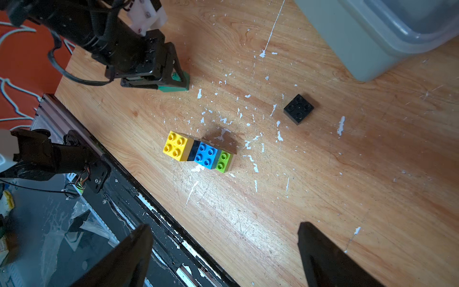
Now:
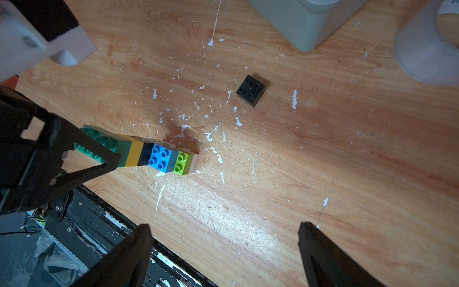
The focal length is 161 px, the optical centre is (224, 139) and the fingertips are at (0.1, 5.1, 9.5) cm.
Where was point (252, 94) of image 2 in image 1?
[301, 114]
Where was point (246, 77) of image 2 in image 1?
[296, 95]
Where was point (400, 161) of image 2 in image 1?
[444, 208]
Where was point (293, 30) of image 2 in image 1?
[356, 61]
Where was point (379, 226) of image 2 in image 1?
[410, 266]
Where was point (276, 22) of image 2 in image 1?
[336, 46]
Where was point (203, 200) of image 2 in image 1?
[234, 203]
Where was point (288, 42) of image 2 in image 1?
[344, 68]
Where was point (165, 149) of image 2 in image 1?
[211, 147]
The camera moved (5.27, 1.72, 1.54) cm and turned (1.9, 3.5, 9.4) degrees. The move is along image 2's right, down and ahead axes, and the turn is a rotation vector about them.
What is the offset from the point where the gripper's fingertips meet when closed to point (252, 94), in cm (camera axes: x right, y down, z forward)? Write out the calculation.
Same point in image 1: (301, 114)
Lens distortion: small
Without the rotation = (301, 114) rotated by (-1.9, -3.5, -9.4) degrees = (284, 109)
Parallax in x = 284 - 252 = 32 px
Pixels from centre = 284 - 224 = 60 px
Depth = (focal length * move right - pixels from centre * move ahead) / parallax = (161 * 5.27 - 60 * 1.54) / 32 = (848.47 - 92.4) / 32 = 756.07 / 32 = 23.6 cm
Right of the camera ~ 4.1 cm
Down from the camera ~ -6.2 cm
From the fingertips = (right, down, depth) - fingertips = (4.1, -6.2, 23.6) - (0.1, 5.1, 9.5) = (4.0, -11.3, 14.1) cm
Is that point where the fingertips would close? no
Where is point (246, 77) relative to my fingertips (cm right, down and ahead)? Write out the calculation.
Same point in image 1: (296, 95)
Lens distortion: small
Without the rotation = (296, 95) rotated by (-1.9, -3.5, -9.4) degrees = (277, 92)
Parallax in x = 277 - 246 = 31 px
Pixels from centre = 277 - 224 = 53 px
Depth = (focal length * move right - pixels from centre * move ahead) / parallax = (161 * 5.27 - 53 * 1.54) / 31 = (848.47 - 81.62) / 31 = 766.85 / 31 = 24.7 cm
Right of the camera ~ 3.4 cm
Down from the camera ~ -9.0 cm
From the fingertips = (right, down, depth) - fingertips = (3.4, -9.0, 24.7) - (0.1, 5.1, 9.5) = (3.3, -14.1, 15.2) cm
Is that point where the fingertips would close? no
